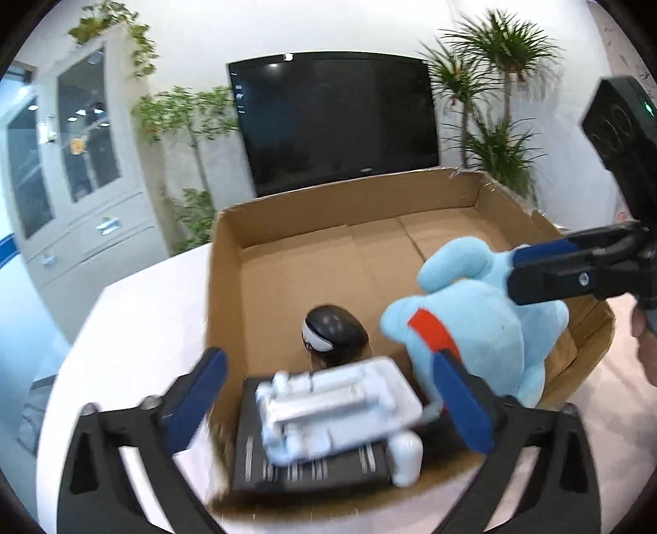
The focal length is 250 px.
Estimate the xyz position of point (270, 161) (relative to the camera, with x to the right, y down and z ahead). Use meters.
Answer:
(-0.229, -0.468, 0.954)

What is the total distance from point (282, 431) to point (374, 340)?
0.450 ft

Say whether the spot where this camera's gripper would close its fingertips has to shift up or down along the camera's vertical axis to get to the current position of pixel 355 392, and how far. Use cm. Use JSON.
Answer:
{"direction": "down", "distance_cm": 3.6}

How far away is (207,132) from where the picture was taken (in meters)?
0.930

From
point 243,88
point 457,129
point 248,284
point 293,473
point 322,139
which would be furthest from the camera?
point 457,129

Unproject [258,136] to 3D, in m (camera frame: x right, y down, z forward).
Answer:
(-0.274, -0.558, 0.890)

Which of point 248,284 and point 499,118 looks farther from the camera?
point 499,118

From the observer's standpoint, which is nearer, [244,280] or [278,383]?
[278,383]

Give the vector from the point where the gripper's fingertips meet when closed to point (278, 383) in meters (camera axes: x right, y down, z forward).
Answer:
(-0.030, 0.035, 0.020)

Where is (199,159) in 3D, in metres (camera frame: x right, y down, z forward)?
(-0.604, -0.553, 1.015)

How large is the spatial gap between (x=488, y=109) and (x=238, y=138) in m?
1.496

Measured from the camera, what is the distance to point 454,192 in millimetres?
356

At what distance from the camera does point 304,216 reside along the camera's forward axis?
33.8 centimetres

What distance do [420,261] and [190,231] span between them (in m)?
1.098

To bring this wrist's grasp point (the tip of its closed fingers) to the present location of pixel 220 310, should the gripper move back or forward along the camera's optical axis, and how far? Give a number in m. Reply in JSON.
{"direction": "forward", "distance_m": 0.090}

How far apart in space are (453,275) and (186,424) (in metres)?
0.206

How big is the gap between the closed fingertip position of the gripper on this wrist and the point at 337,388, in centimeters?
3.9

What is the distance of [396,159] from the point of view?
118.8 cm

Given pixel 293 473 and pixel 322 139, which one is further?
pixel 322 139

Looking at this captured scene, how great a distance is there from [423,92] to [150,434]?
1575mm

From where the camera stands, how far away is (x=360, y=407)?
137 millimetres

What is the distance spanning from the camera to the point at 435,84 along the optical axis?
3.494 ft

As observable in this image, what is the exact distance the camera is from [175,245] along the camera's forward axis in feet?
3.158

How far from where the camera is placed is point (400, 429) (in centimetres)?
12.7

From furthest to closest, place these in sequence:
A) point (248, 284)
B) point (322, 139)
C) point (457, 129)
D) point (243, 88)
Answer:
point (457, 129) → point (322, 139) → point (243, 88) → point (248, 284)

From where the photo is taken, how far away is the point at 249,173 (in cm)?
95.3
